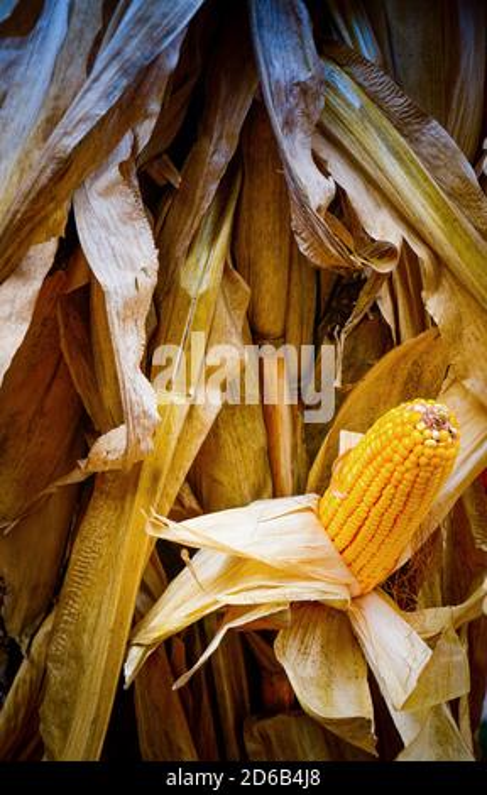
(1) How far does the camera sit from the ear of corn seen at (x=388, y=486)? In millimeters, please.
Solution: Maybe 1036 millimeters.
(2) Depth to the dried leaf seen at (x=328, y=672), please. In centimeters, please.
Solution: The camera is 108.1 centimeters from the dried leaf seen at (x=328, y=672).
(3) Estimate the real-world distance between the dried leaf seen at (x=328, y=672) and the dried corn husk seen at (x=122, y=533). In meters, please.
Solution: Close to 0.205 meters.
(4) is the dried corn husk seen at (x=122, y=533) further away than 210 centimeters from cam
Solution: nope
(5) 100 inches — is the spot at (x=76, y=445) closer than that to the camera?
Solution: yep
